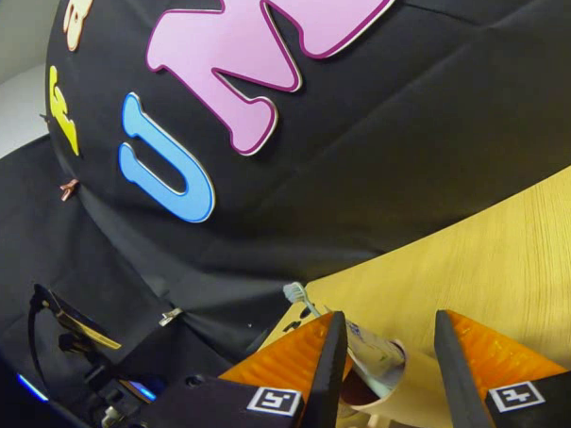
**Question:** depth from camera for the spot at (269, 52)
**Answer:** 343 mm

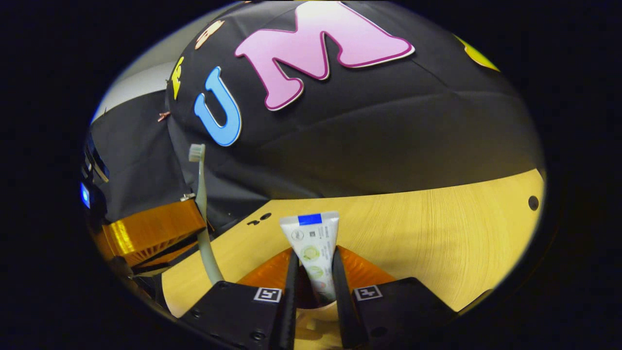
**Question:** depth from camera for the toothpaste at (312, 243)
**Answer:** 101 mm

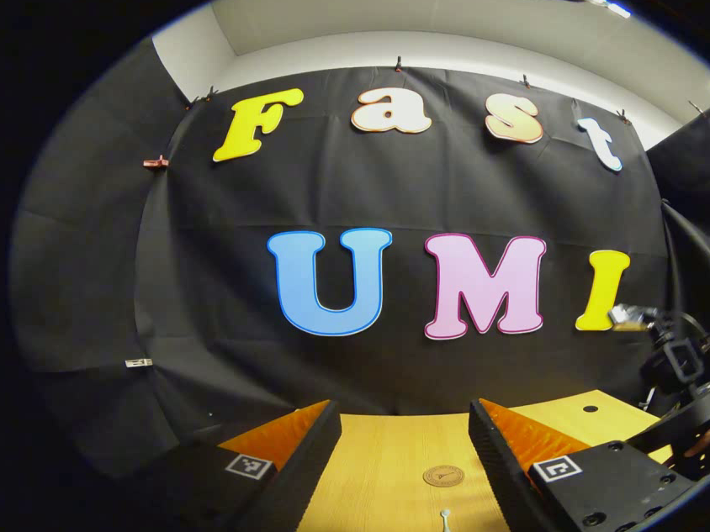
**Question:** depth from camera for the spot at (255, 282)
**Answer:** 731 mm

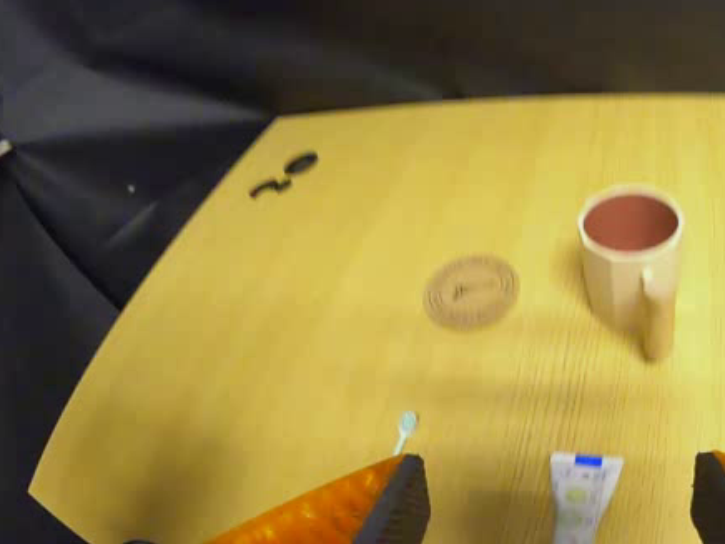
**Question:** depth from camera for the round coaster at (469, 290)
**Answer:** 497 mm

